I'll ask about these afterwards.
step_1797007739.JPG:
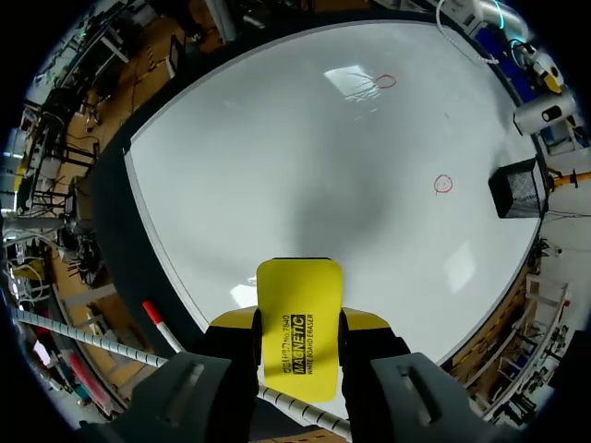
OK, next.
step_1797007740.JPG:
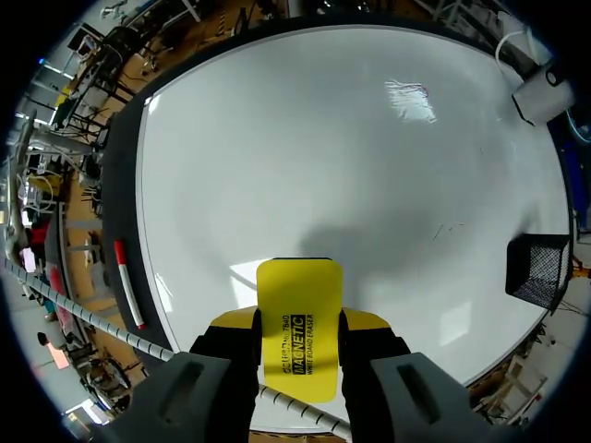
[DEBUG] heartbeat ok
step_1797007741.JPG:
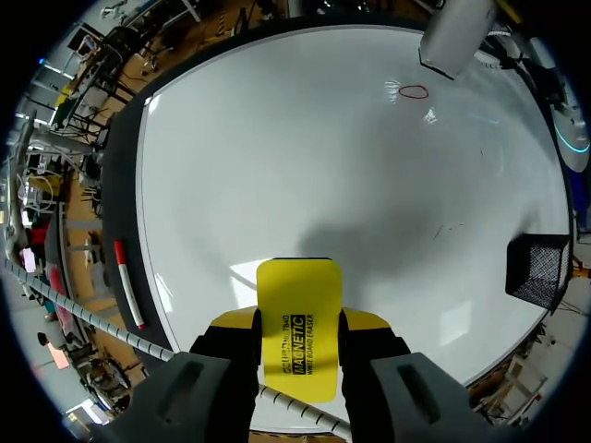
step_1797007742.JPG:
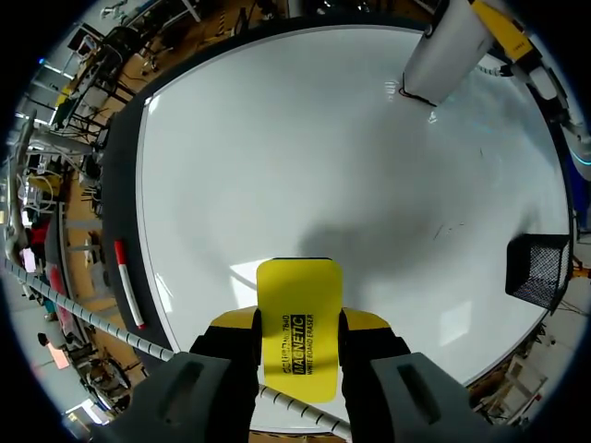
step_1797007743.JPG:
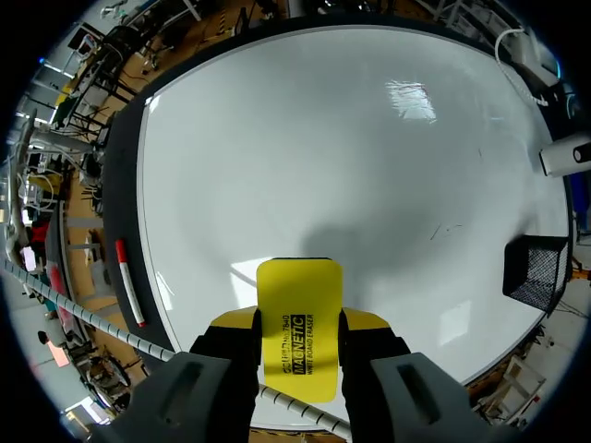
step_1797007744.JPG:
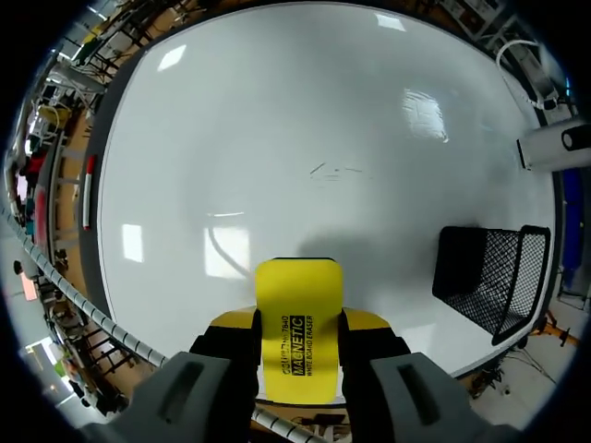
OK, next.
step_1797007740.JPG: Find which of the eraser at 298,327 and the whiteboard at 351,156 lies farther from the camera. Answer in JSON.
{"result": "whiteboard"}
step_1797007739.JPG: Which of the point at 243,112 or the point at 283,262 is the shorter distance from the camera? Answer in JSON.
{"result": "point at 283,262"}
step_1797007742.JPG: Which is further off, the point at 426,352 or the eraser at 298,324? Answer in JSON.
{"result": "point at 426,352"}
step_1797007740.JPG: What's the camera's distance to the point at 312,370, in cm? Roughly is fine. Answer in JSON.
{"result_cm": 9}
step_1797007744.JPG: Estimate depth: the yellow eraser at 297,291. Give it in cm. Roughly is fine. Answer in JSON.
{"result_cm": 10}
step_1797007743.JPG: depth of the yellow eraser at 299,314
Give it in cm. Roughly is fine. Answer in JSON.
{"result_cm": 9}
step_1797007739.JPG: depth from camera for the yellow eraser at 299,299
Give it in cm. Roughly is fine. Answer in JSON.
{"result_cm": 10}
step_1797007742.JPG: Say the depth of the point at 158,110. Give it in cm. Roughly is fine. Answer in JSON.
{"result_cm": 20}
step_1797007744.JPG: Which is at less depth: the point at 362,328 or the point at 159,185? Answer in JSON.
{"result": "point at 362,328"}
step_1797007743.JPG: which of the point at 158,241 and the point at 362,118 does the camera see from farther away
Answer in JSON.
{"result": "point at 158,241"}
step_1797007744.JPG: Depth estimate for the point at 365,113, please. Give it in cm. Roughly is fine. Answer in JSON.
{"result_cm": 15}
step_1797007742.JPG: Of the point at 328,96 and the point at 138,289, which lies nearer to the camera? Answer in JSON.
{"result": "point at 328,96"}
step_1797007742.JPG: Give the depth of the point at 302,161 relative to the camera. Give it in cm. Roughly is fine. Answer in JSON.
{"result_cm": 17}
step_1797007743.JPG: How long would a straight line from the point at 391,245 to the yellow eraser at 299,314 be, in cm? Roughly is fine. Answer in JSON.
{"result_cm": 11}
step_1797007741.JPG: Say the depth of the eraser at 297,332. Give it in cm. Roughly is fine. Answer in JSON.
{"result_cm": 10}
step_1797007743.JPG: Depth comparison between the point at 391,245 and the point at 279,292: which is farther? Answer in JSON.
{"result": "point at 391,245"}
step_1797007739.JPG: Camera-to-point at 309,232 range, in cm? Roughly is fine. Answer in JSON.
{"result_cm": 20}
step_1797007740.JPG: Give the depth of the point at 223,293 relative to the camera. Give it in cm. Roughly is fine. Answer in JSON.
{"result_cm": 18}
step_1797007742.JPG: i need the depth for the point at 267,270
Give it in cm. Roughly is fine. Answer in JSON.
{"result_cm": 10}
